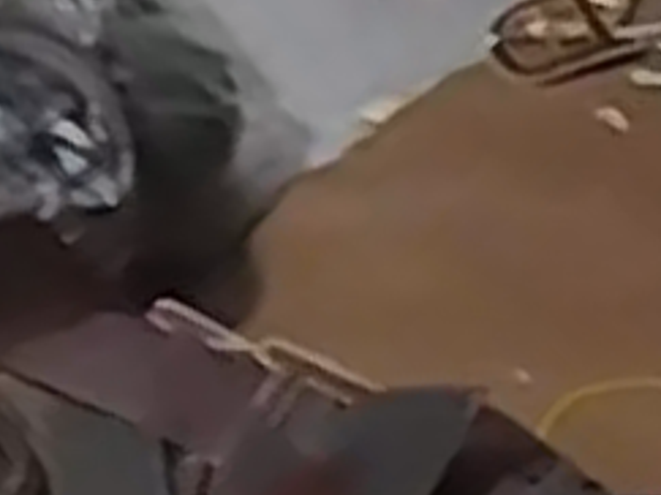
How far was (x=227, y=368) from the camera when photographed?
1.817 feet

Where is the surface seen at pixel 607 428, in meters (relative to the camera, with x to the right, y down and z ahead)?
(0.080, 0.053, 0.578)

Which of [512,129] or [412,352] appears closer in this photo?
[412,352]

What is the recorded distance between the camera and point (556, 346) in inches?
23.37

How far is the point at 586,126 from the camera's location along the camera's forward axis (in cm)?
65.9

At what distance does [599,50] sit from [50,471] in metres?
0.256

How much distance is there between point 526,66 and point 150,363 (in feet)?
0.668

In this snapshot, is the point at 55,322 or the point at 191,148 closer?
the point at 55,322

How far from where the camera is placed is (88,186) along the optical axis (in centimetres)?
58.7

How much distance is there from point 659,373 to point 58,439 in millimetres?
171

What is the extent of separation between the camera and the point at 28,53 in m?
0.601

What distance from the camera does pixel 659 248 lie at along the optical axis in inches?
23.70

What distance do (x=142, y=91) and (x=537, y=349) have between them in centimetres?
14.8

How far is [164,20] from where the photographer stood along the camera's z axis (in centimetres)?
65.6

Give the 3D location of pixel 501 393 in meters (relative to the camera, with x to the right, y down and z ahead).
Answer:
(0.051, 0.043, 0.592)

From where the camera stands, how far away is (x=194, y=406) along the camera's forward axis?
21.64 inches

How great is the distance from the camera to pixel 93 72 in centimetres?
61.1

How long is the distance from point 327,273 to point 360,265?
11mm

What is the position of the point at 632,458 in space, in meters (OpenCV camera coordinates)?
(0.086, 0.061, 0.570)

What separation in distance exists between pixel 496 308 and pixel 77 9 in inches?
6.31
